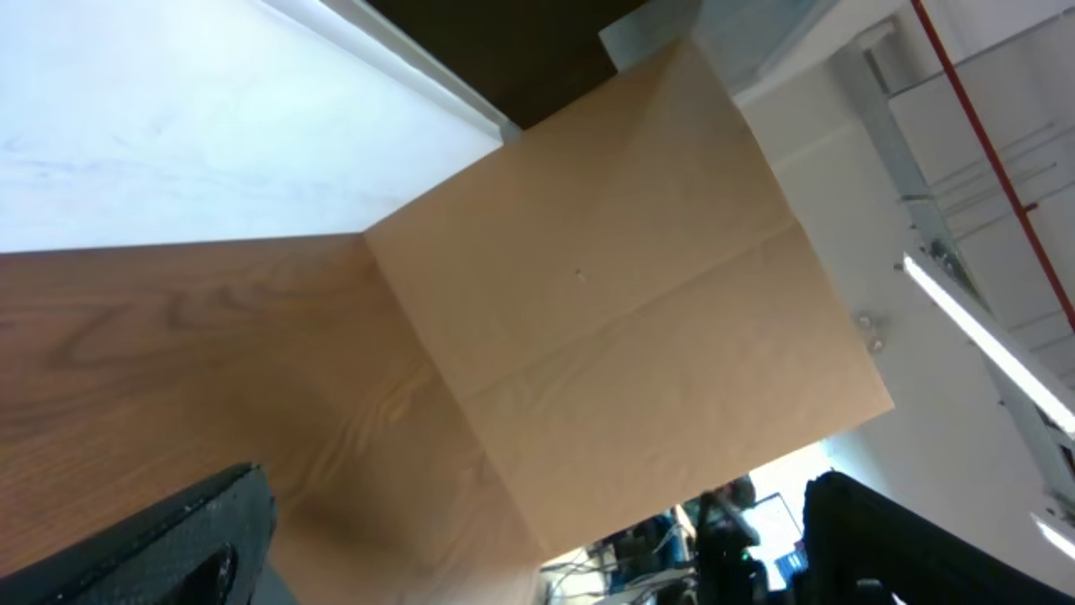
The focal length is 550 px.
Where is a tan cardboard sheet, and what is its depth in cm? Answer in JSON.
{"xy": [602, 269], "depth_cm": 107.5}
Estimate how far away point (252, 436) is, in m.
0.632
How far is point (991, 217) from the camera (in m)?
2.690
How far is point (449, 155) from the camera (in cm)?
95.7
